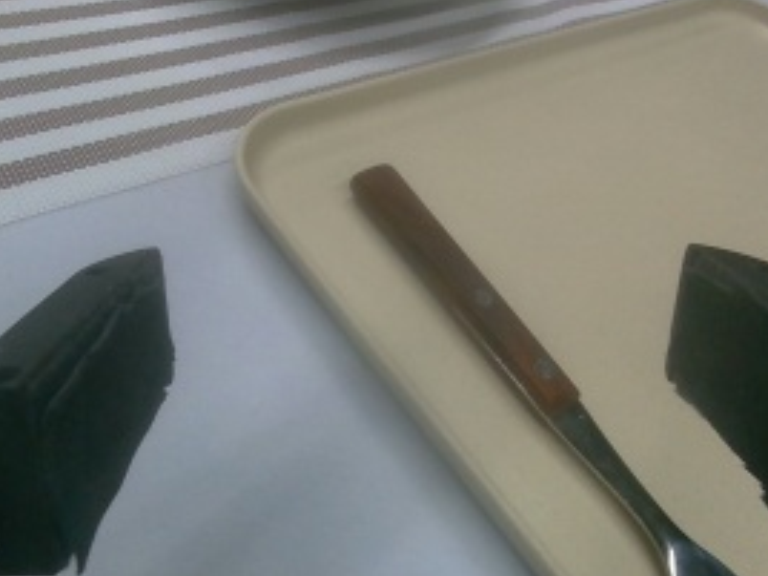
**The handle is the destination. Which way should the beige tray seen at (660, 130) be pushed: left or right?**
Left

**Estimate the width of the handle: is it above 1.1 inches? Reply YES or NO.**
NO

